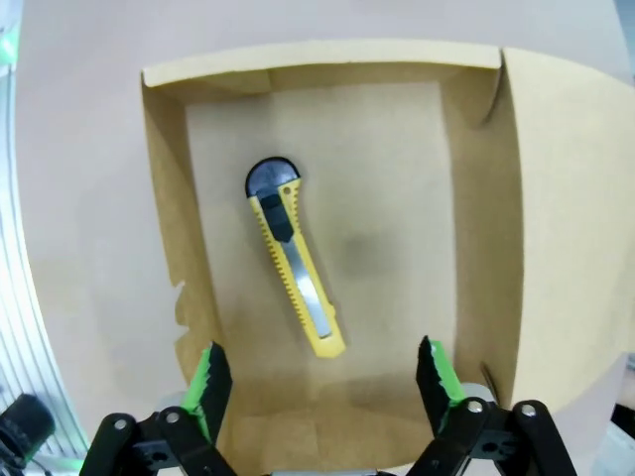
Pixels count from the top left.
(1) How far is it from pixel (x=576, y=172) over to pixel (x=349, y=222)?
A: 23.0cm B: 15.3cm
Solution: B
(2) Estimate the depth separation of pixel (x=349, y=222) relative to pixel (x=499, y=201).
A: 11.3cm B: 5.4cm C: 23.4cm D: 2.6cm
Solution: B
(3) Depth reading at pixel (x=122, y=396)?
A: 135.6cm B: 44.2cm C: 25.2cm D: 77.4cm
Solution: C
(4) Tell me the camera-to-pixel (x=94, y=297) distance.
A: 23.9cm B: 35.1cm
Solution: A
